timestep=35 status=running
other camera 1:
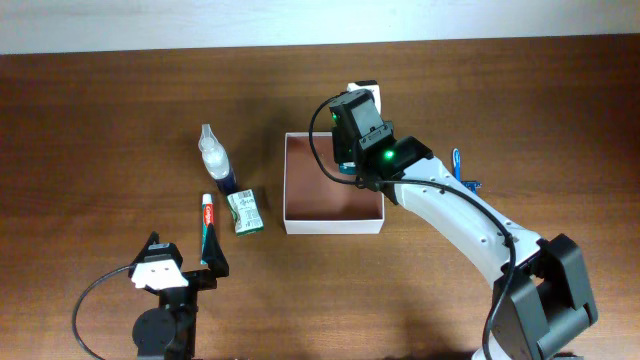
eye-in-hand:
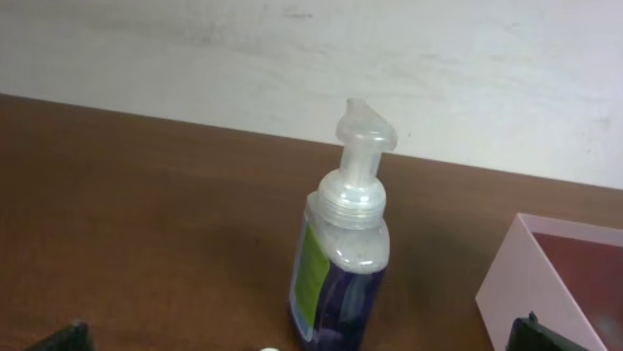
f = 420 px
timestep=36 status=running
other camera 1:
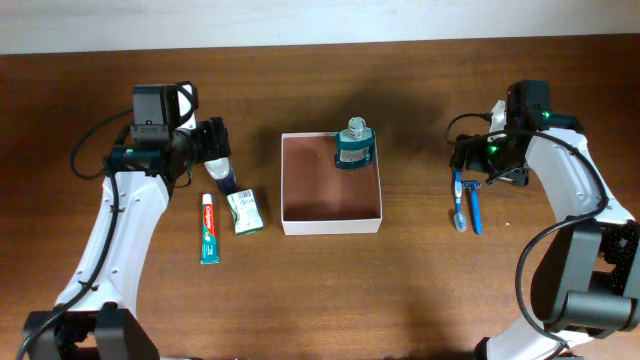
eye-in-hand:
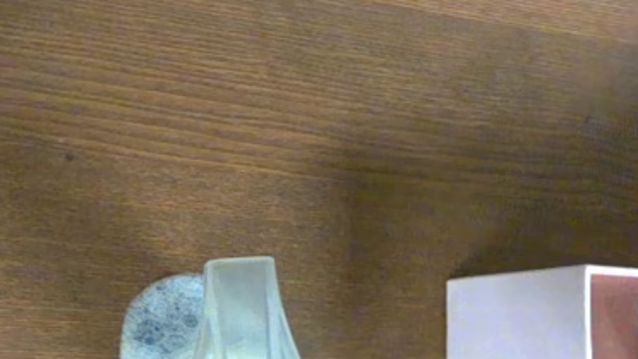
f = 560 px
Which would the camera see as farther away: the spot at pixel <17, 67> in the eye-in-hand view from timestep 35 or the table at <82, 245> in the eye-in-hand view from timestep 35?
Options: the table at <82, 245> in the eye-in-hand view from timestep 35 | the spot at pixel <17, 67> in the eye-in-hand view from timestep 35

the spot at pixel <17, 67> in the eye-in-hand view from timestep 35

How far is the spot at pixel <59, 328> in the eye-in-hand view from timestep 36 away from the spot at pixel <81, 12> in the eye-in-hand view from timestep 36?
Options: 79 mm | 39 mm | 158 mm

158 mm

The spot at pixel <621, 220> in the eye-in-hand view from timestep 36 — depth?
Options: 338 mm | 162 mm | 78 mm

338 mm

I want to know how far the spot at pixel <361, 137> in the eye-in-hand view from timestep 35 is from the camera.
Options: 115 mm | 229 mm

229 mm

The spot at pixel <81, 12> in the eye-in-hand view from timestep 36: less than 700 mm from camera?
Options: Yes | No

Yes

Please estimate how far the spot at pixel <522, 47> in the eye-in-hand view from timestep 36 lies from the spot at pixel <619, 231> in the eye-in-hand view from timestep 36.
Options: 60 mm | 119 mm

119 mm

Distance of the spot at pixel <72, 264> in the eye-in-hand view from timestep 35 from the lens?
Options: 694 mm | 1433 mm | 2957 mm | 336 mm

336 mm

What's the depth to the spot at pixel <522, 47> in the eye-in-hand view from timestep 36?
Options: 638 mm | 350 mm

350 mm

